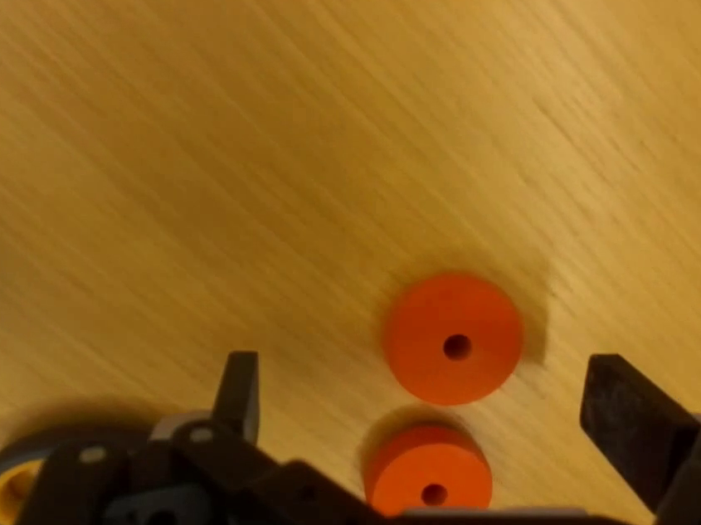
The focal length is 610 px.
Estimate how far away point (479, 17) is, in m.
0.144
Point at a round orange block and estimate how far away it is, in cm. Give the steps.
Position in the image: (455, 325)
Edges: (390, 369), (514, 307)
Size in pixels = sqrt((514 - 390)**2 + (369 - 307)**2) = 139 px
Real size ~ 3.6 cm
Depth = focal length * real size / size in pixels = 610 * 3.6 / 139 = 15.8 cm
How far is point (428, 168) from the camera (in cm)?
15.5
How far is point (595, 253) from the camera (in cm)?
16.4
